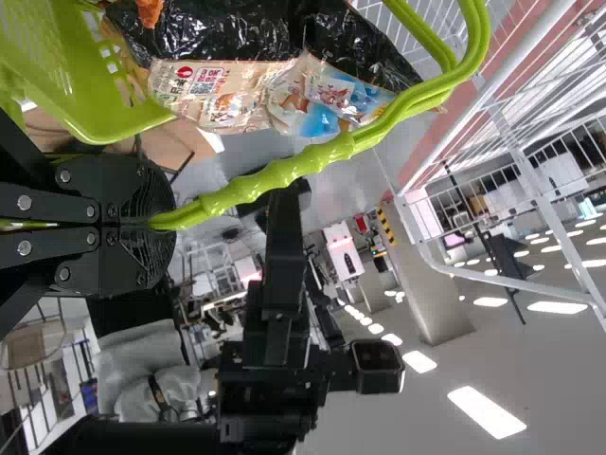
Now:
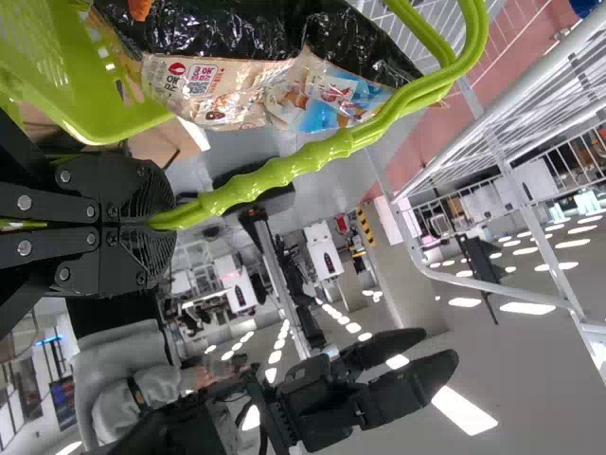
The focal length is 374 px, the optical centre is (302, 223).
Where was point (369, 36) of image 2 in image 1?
moved
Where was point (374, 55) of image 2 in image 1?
moved
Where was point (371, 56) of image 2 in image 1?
moved
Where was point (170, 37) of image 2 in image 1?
moved
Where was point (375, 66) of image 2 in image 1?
moved
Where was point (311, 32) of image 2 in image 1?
moved
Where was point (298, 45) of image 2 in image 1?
moved
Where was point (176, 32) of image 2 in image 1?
moved
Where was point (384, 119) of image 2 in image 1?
moved
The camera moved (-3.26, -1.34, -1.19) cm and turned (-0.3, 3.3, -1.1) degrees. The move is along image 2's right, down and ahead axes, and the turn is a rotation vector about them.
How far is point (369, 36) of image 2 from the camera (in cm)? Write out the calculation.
In image 1: it moved, so can't triangulate
Depth by eye ≈ 25.0 cm
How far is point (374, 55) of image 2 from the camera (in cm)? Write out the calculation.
In image 1: it moved, so can't triangulate
Depth by eye ≈ 25.1 cm
